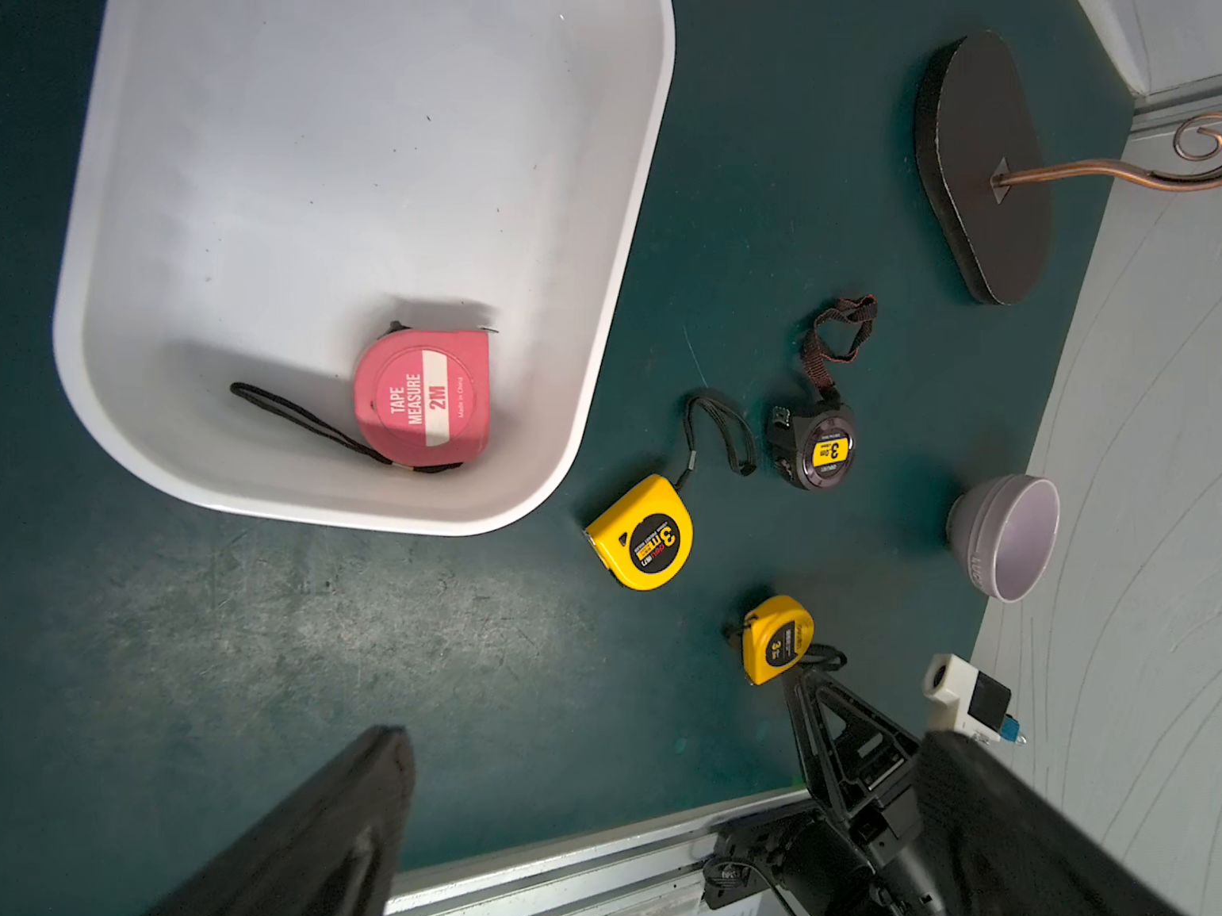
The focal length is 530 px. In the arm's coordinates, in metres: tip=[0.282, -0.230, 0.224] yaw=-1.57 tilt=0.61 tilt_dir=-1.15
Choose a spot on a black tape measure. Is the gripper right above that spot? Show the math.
Black tape measure: pixel (810, 434)
Spot straight below the gripper: (471, 519)
Gap right in the image ≈ 0.228 m
Gap up in the image ≈ 0.005 m
Image right, in the arm's axes = (cos(yaw), sin(yaw)) = (cos(-1.57), sin(-1.57)) = (0.001, -1.000)
Image up, in the arm's axes = (-sin(yaw), cos(yaw)) = (1.000, 0.001)
Move = gap right × image right + gap up × image up = 0.228 × (0.001, -1.000) + 0.005 × (1.000, 0.001) = (0.005, -0.228) m
New position = tip + move = (0.282, -0.230) + (0.005, -0.228) = (0.287, -0.458) m
Distance to move = √(0.005² + (-0.228)²) = 0.228 m
Lined up (within 0.02 m)? 0.228 ≥ 0.02, so no
